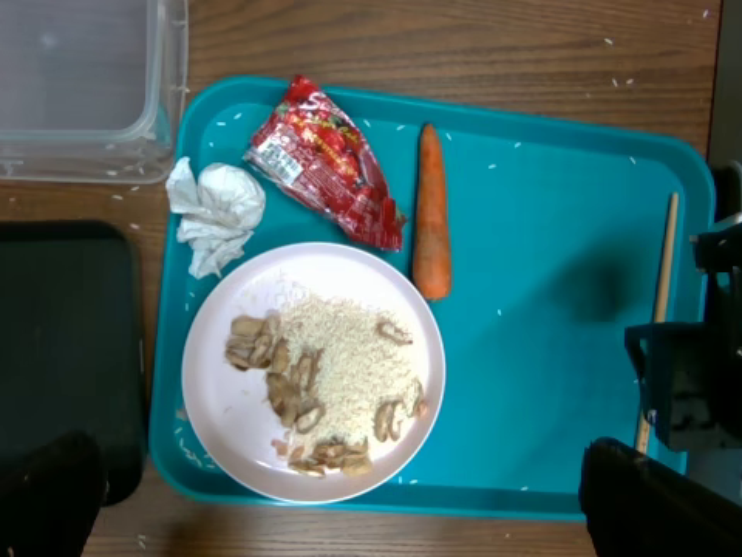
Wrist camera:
where is the white dinner plate @ (x=331, y=271) relative to the orange carrot @ (x=430, y=257) in camera left/right, up/down, forward/back terms? I need it in cm.
Answer: left by 7.0cm, then down by 1.0cm, then forward by 0.8cm
Is the white dinner plate @ (x=331, y=271) less wide than 11cm?
Answer: no
The tray @ (x=561, y=184) stays where it is. Does the orange carrot need to be moved left or right to reach it?
Answer: right
Does the white tissue have to shift right or left so it's in the horizontal middle of the photo?
Answer: right
Which direction on screen, down or up, brings the white dinner plate @ (x=331, y=271) to the tray @ (x=561, y=184)?
Answer: up
